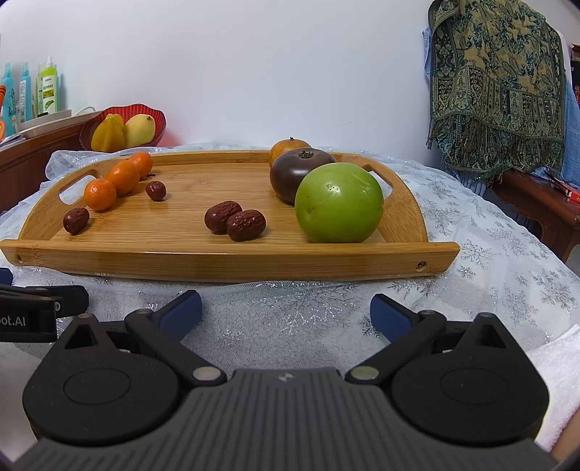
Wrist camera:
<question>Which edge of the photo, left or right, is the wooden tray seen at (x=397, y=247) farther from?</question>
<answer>Left</answer>
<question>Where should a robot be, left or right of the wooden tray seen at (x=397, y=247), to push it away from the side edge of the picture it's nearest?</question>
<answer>Right</answer>
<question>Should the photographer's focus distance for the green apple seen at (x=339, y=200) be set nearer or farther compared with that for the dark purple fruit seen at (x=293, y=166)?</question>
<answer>Nearer</answer>
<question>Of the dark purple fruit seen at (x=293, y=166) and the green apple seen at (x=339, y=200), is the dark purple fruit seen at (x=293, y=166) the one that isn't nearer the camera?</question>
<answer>Yes</answer>
